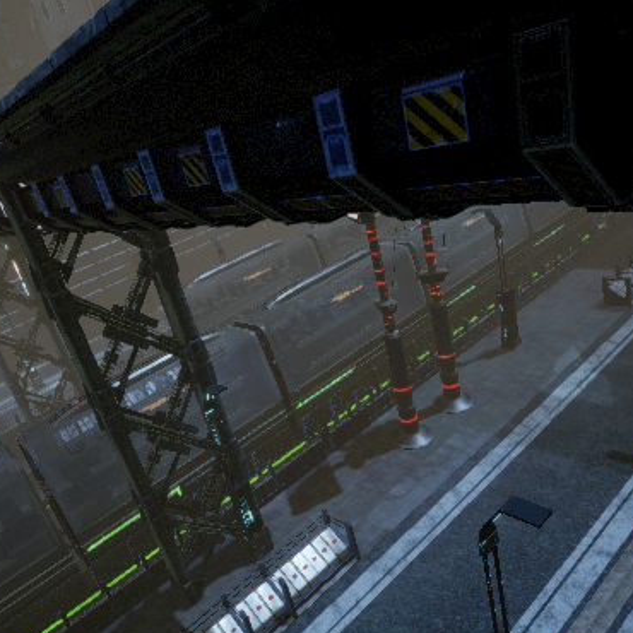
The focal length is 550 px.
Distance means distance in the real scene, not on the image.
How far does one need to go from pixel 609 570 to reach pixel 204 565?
9.72 m

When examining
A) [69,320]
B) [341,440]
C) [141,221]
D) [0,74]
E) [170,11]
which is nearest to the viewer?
[170,11]

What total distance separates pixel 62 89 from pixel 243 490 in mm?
10787

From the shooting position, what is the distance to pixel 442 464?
1733cm

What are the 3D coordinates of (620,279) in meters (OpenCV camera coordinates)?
(12.11, -1.39, 24.13)

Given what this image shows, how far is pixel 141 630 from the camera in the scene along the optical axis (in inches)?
529

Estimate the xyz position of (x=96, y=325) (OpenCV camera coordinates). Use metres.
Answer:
(-16.16, 0.70, 38.41)

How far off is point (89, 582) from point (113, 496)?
327cm

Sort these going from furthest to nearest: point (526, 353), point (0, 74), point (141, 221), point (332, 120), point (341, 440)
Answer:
point (0, 74) → point (526, 353) → point (341, 440) → point (141, 221) → point (332, 120)

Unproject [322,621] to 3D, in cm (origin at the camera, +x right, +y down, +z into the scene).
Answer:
(11, 734, 1279)

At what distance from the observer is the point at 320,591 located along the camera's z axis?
44.6 ft

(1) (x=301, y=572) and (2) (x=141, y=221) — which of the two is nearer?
(2) (x=141, y=221)

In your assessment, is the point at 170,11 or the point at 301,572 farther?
the point at 301,572

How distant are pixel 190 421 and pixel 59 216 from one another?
12.3 meters

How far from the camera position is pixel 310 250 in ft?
95.0

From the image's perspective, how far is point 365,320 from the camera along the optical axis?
2484 centimetres

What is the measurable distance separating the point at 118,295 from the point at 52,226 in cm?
3122

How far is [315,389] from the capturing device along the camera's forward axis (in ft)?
66.1

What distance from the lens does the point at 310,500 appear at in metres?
17.0

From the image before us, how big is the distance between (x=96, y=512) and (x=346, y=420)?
8978 millimetres

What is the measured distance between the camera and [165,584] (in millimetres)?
14803

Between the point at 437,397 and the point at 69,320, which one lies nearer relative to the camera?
the point at 69,320

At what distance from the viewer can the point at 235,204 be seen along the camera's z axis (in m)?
5.40
